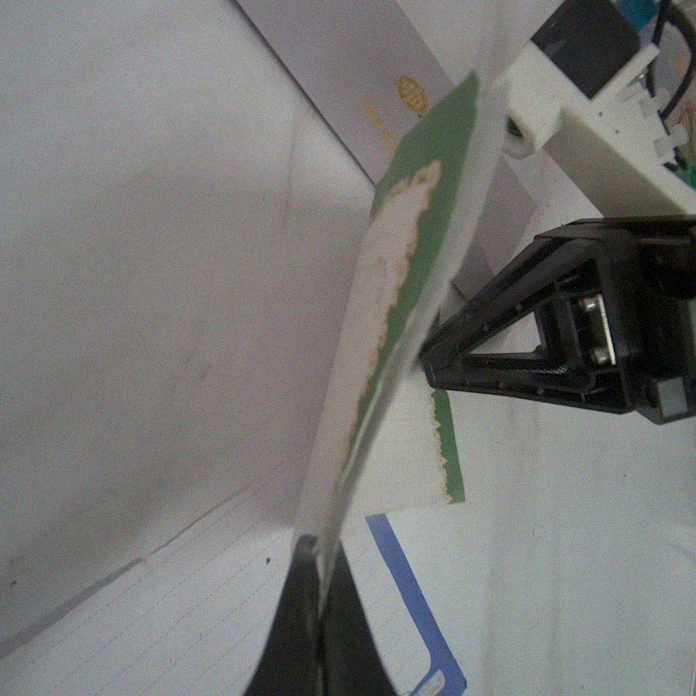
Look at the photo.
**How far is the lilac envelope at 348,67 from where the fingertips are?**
Roughly 222 mm

